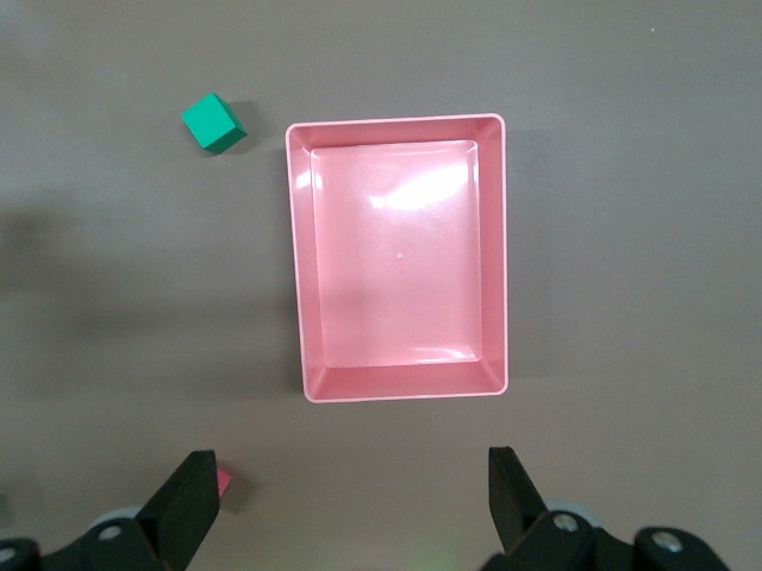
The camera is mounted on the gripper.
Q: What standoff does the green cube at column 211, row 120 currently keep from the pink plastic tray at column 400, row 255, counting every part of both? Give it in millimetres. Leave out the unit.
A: 70
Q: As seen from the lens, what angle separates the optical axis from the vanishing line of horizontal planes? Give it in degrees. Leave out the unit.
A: 82
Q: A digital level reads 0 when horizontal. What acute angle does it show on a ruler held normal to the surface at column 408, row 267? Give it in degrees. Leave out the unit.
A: 90
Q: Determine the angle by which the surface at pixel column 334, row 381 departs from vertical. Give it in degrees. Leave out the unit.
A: 4
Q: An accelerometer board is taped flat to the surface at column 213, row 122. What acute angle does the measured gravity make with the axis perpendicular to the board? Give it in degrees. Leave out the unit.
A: 2
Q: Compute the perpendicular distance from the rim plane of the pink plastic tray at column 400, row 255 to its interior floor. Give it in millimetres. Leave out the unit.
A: 88
